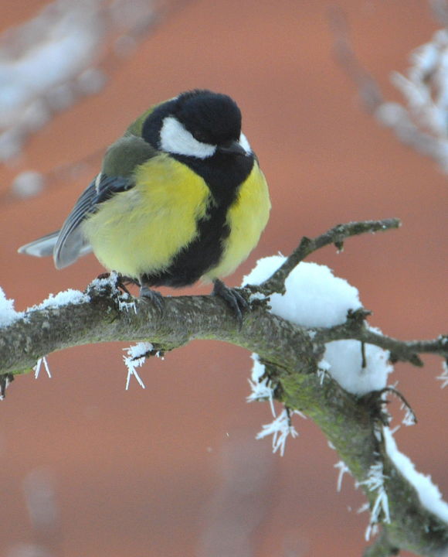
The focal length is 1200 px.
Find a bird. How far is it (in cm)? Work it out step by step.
Position in the image: (171, 200)
Opposite edges: (58, 268), (246, 140)
Apparent span = sqrt((246 - 58)^2 + (268 - 140)^2) = 227 px
Actual span ≈ 7.7 cm
Distance from the camera = focal length * actual span / apparent span = 1200 * 7.7 / 227 = 40.7 cm
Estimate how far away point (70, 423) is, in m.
0.571
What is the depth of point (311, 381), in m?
0.348
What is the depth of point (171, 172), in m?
0.399
